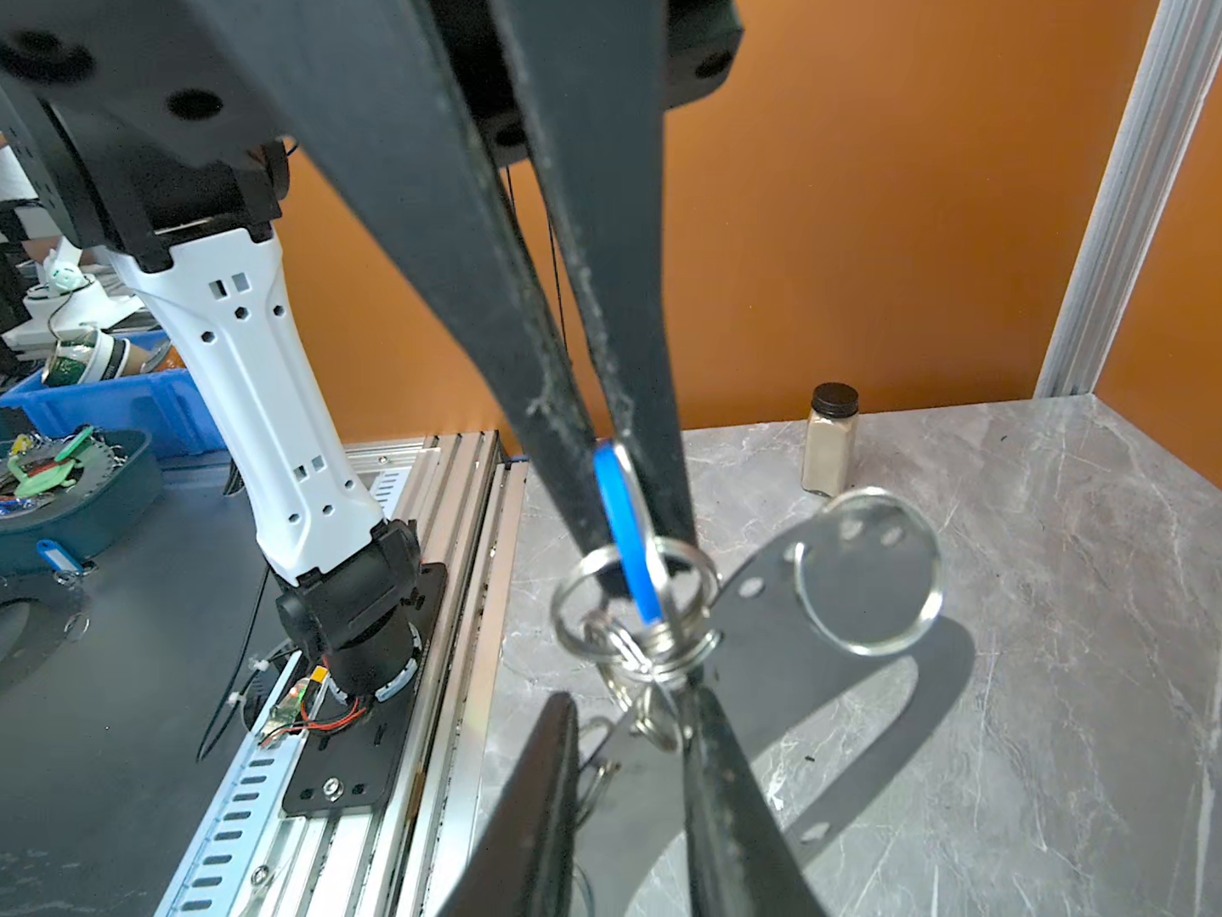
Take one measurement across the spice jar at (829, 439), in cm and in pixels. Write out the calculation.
Real size ≈ 11.2 cm
Endpoints: (821, 494), (838, 382)
Size in pixels = √((838 − 821)² + (494 − 382)²) = 113 px
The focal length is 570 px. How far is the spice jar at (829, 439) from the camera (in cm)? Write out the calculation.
Distance = focal length × real size / size in pixels = 570 × 11.2 / 113 = 56.5 cm
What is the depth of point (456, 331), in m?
0.064
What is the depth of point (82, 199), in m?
0.242
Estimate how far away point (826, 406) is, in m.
0.558
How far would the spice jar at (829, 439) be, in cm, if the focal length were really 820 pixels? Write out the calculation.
Distance = focal length × real size / size in pixels = 820 × 11.2 / 113 = 81.3 cm
